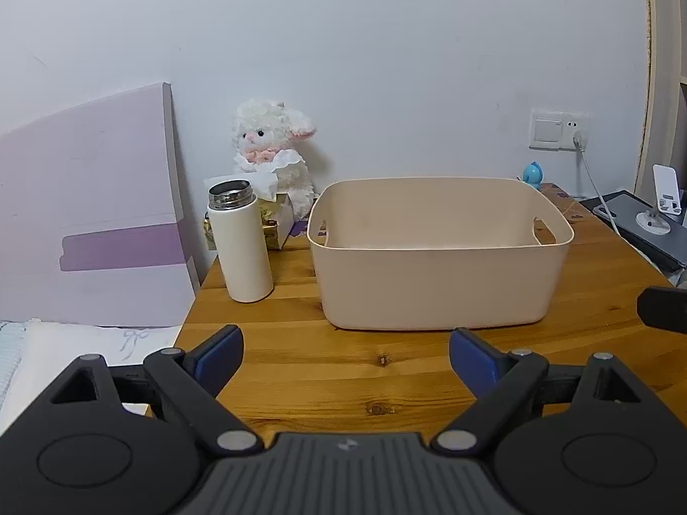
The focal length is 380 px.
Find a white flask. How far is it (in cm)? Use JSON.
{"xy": [234, 214], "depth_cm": 43.3}
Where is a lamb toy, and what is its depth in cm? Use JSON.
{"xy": [267, 130], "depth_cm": 65.6}
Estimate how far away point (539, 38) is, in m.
0.67
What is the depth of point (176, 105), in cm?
72.0
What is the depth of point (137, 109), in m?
0.67
